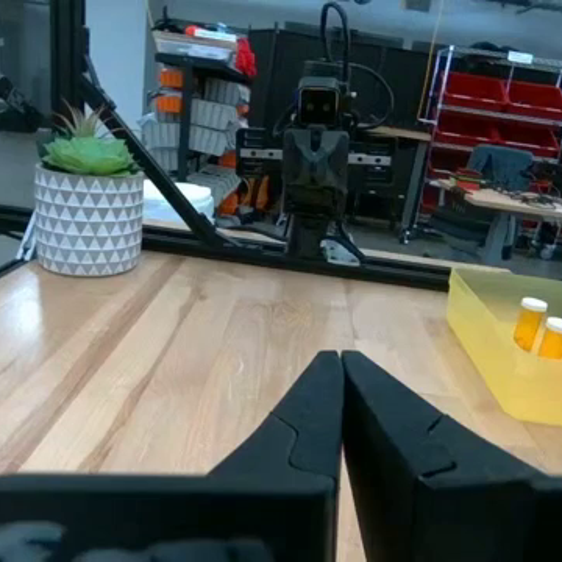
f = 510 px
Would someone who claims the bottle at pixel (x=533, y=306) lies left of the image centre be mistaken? Yes.
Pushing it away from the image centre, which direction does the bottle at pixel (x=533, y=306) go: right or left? Right.
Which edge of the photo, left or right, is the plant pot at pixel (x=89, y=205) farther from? Right.
